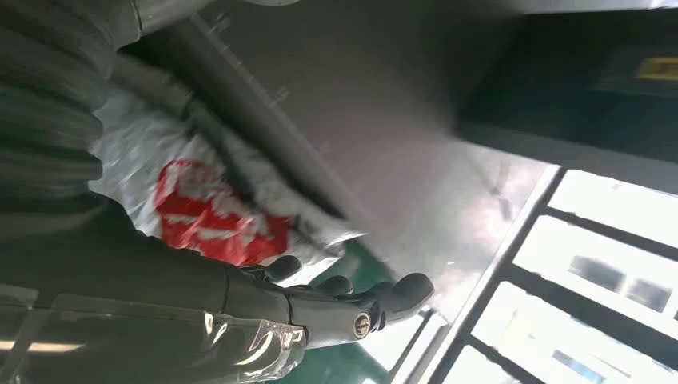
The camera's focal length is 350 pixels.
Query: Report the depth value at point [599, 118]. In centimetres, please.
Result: 29.0 cm
